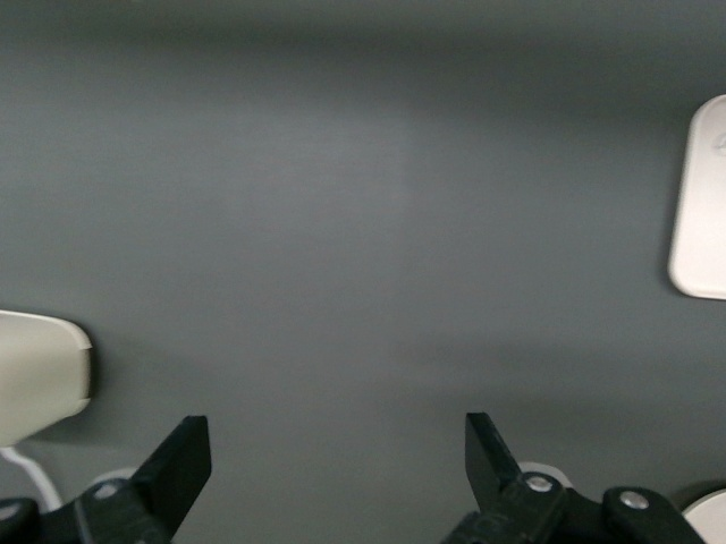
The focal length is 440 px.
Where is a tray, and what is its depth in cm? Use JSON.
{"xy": [701, 205], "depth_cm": 48.6}
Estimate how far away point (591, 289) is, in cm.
51.2
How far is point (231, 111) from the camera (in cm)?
54.5
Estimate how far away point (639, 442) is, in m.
0.521
